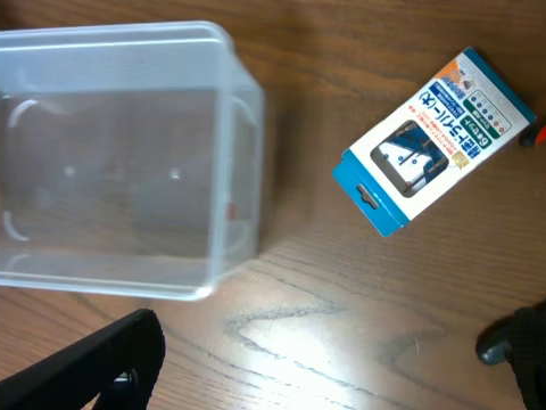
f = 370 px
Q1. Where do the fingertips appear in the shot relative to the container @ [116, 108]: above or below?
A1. Below.

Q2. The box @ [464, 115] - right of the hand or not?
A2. Yes.

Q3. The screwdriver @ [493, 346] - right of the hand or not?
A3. Yes.

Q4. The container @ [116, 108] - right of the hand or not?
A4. No.

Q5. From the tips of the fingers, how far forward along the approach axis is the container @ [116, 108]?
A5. 0.297 metres.

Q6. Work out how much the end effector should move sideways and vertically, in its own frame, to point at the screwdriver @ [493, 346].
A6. Right by 0.127 metres and down by 0.149 metres.

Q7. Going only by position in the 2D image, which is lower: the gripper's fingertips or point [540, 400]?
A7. Point [540, 400].

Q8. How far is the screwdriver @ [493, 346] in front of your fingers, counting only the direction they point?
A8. 0.143 metres.

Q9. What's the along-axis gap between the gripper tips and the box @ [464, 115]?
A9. 0.213 metres.

